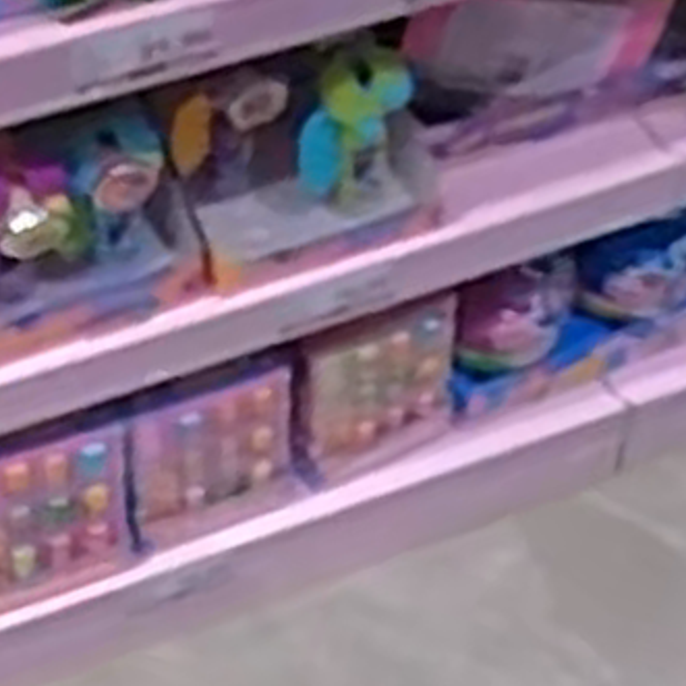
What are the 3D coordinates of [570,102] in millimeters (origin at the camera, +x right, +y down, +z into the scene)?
(182, -193, 1307)

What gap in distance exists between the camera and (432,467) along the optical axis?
1506 mm

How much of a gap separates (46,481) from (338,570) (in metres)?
0.338

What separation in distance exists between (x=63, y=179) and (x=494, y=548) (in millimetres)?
607

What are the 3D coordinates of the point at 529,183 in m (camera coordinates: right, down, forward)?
(0.150, -0.129, 1.318)

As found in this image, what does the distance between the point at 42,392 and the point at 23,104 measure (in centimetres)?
29.6

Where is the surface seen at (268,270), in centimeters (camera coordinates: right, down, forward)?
(-5.5, -5.3, 119.9)

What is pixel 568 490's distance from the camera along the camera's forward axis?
1.563 metres

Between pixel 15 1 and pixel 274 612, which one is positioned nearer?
pixel 15 1

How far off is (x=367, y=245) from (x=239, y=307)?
10.7 cm

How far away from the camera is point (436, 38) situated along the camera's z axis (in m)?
1.259

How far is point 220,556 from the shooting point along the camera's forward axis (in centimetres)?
142.0

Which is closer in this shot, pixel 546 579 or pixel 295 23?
pixel 295 23

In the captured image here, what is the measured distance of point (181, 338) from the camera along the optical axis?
47.33 inches

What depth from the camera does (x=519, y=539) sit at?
4.978 feet

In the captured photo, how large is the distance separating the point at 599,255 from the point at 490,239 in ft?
0.819

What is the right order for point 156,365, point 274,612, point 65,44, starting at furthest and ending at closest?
point 274,612
point 156,365
point 65,44

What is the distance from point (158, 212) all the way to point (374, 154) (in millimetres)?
165

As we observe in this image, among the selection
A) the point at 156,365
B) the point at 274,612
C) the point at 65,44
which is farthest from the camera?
the point at 274,612

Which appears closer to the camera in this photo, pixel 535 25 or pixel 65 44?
pixel 65 44

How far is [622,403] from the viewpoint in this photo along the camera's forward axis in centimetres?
155.2

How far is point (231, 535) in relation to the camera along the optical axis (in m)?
1.424

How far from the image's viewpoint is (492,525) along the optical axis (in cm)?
152.2
